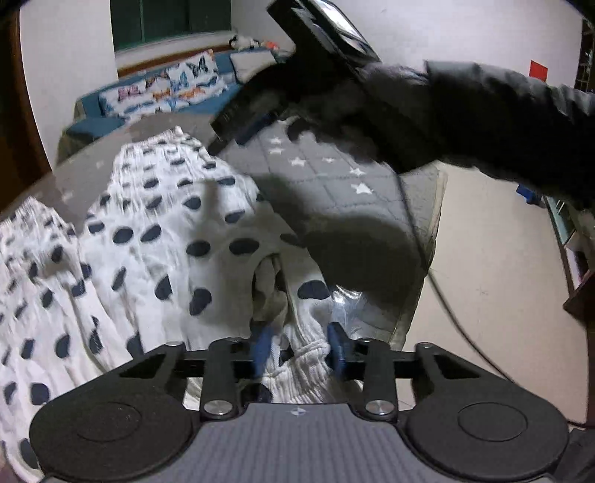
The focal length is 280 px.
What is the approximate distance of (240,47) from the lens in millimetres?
2253

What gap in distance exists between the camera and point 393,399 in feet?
0.20

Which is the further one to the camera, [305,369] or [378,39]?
[378,39]

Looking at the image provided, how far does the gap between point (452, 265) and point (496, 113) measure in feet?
3.95

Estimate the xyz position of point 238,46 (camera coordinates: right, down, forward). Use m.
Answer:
(-0.649, -2.321, 2.257)

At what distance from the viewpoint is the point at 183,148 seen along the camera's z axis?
1.173ft

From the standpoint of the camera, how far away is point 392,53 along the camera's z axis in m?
2.04

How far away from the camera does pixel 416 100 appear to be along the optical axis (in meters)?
0.17

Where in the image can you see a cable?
[449,311]

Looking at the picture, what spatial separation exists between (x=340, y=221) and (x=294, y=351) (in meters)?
0.13

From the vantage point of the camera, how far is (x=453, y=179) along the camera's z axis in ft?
5.78

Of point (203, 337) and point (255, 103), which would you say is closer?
point (203, 337)

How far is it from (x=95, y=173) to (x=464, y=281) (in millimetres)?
1356

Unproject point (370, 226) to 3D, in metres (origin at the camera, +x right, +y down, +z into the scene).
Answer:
(0.062, -0.031, 0.235)

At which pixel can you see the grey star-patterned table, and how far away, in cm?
(335, 186), 28.0 cm

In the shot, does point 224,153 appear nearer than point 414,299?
No

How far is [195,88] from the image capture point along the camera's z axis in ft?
6.04

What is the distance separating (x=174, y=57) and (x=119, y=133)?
2563 mm

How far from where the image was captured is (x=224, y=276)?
0.19 meters
